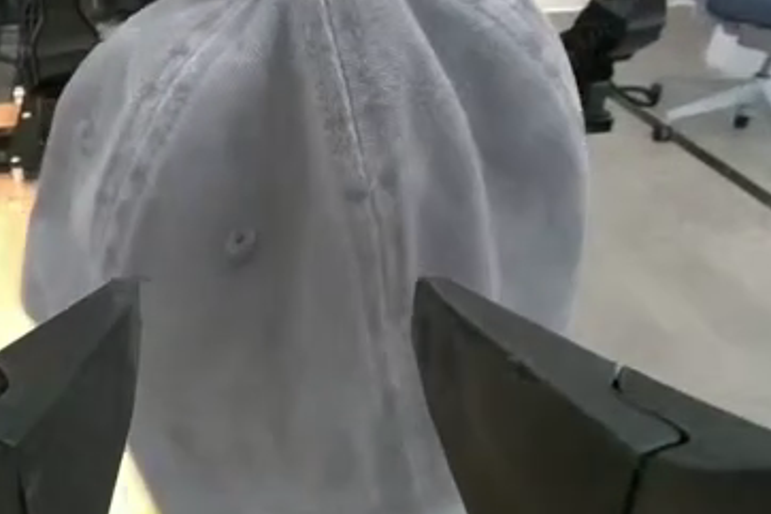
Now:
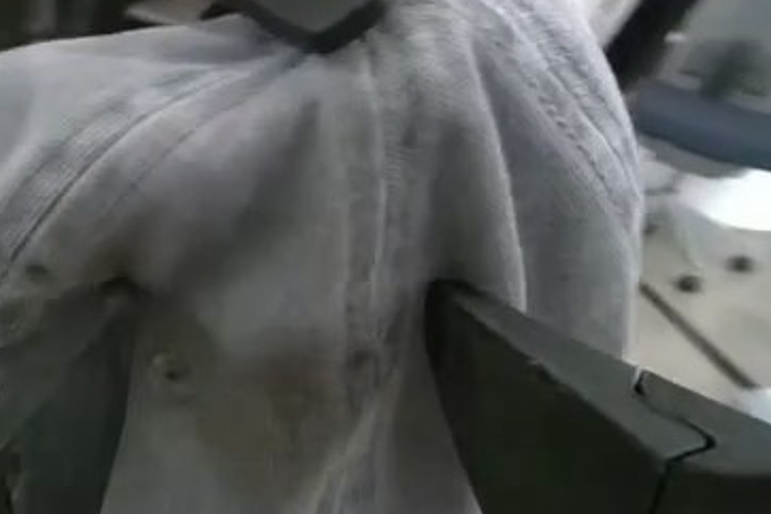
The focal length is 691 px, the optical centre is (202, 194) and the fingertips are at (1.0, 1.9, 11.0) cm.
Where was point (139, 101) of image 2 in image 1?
[190, 42]
